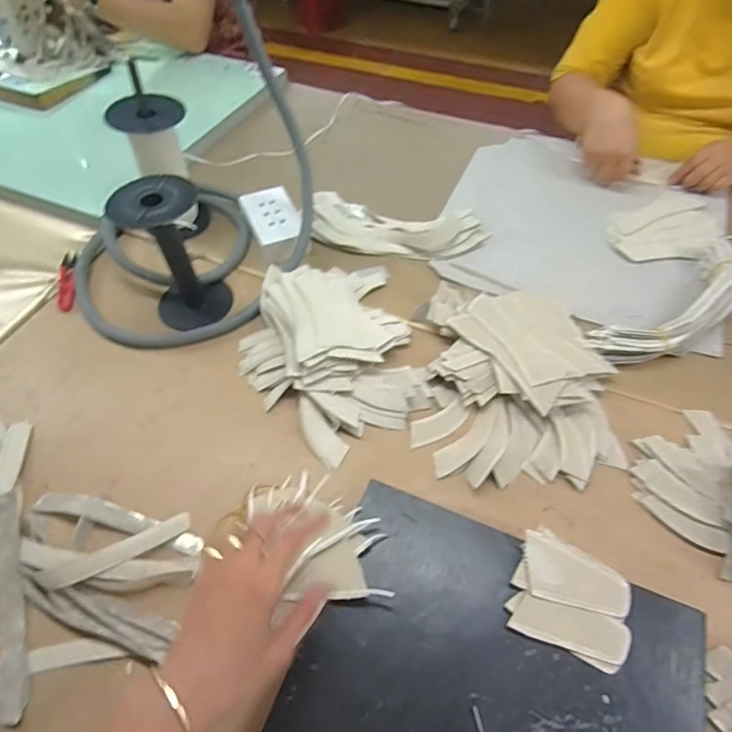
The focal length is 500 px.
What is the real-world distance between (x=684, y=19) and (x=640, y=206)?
0.931 feet

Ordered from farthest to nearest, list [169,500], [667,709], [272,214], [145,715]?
[272,214] > [169,500] > [667,709] > [145,715]

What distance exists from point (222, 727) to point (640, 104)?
101.6cm

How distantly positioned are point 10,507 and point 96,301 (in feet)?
0.954

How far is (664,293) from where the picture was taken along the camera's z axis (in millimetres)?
655

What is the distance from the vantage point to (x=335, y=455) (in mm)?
527

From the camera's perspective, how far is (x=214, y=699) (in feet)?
0.958

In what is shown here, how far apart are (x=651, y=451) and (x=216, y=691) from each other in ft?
1.497

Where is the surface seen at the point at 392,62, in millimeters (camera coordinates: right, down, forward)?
(122, -1384, 2270)

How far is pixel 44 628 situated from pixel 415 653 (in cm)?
31.8

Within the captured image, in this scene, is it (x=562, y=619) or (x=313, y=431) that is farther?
(x=313, y=431)

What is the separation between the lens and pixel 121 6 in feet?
3.379

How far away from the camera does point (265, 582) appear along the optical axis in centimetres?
32.6

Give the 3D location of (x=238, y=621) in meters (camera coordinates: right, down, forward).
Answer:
(-0.079, 0.159, 0.310)

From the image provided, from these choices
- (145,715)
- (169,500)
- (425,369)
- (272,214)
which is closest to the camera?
(145,715)

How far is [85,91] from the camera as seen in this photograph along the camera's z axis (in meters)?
0.890

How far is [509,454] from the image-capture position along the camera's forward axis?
1.686 ft

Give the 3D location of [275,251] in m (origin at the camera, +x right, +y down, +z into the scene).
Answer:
(-0.125, -0.158, 0.691)

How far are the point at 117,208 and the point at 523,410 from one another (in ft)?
1.606

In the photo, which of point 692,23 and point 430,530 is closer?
point 430,530

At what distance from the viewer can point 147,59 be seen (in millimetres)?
954

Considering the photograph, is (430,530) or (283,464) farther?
(283,464)

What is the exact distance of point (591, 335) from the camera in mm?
605
